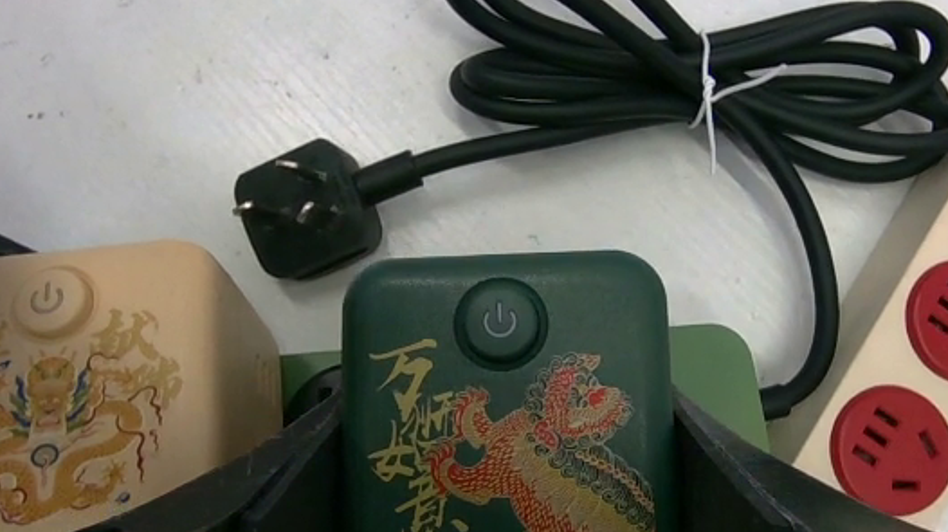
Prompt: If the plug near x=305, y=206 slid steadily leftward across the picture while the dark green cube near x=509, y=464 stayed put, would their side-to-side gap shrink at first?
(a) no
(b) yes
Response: a

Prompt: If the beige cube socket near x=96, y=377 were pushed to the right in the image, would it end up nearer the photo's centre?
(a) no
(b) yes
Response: b

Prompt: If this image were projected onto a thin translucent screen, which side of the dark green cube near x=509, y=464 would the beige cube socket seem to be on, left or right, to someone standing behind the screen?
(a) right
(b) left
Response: a

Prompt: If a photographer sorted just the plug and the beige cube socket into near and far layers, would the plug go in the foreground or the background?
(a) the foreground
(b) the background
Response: b

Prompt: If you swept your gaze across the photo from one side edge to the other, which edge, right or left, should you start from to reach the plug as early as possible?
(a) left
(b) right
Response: a

